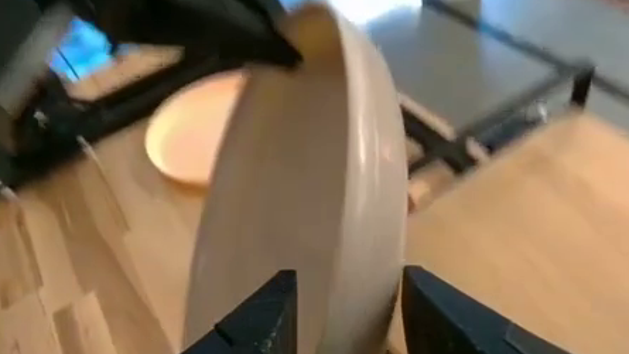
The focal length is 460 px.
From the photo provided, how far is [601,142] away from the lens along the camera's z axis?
0.928ft

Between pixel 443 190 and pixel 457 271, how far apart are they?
55 mm

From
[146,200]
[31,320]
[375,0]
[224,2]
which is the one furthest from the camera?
[375,0]

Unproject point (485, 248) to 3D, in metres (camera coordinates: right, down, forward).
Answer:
(0.091, 0.038, 0.243)

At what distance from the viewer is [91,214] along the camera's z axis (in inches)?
20.11

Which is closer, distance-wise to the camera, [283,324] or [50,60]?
[283,324]

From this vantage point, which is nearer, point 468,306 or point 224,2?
point 468,306

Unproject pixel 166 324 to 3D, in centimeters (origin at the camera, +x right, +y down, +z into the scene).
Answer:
(-13.4, 13.4, 40.3)

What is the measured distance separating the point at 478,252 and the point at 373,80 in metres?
0.158

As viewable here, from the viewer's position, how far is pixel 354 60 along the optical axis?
12.0 cm

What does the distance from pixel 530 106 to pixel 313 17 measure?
18.2 cm

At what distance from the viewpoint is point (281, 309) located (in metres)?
0.079

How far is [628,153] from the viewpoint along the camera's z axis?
10.78 inches

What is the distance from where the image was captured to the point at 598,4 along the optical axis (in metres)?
2.184

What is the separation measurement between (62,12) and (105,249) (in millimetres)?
371

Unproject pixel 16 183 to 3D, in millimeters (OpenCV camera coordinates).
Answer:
(-369, 8, 557)

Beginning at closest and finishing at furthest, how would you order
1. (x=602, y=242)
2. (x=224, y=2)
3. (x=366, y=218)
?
1. (x=366, y=218)
2. (x=224, y=2)
3. (x=602, y=242)

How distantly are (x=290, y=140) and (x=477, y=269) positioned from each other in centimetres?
11.7

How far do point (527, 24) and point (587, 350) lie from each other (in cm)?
227.4

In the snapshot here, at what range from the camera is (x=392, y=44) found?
2214mm

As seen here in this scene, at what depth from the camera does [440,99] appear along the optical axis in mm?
1888

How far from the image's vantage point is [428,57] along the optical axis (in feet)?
6.887
